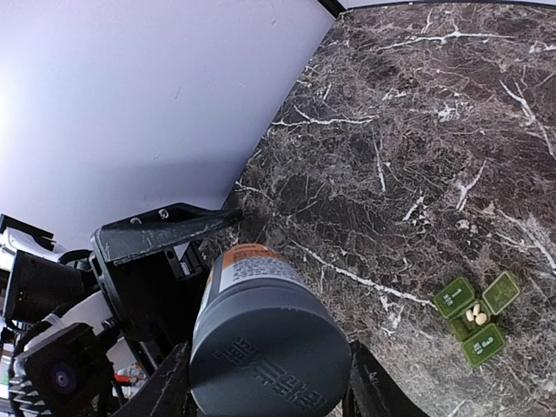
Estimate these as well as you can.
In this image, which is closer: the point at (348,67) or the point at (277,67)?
the point at (348,67)
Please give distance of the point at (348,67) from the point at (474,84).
27.1 centimetres
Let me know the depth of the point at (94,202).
59.7 centimetres
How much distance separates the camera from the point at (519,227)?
23.4 centimetres
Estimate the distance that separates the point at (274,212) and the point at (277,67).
37.6 centimetres
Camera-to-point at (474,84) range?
31.7 centimetres
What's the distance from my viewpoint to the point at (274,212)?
54.5 centimetres
